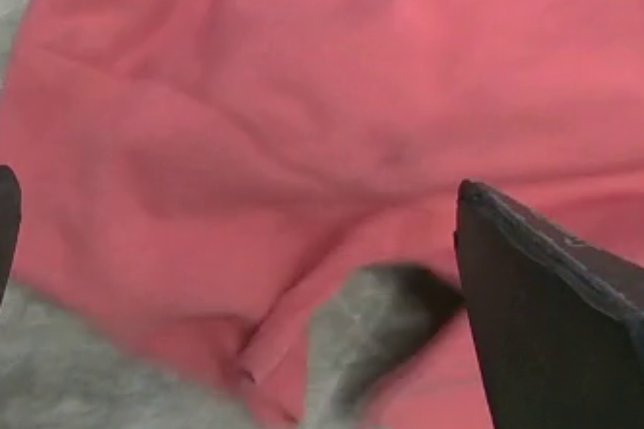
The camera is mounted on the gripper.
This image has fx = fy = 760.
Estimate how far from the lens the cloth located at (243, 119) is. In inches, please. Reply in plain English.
Close to 11.4in.
